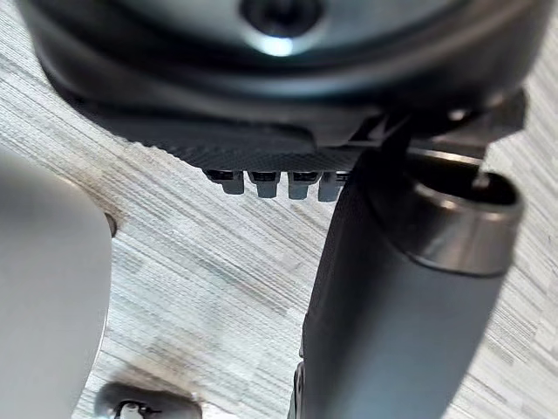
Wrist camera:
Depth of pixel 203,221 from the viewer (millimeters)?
It's roughly 556mm from the lens.
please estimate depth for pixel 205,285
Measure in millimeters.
That's 547mm.
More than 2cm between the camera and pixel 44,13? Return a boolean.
true
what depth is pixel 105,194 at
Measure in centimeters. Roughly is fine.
I'd say 50cm.
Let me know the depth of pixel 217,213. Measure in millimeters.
I'd say 566mm.
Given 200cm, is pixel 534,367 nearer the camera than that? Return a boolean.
true
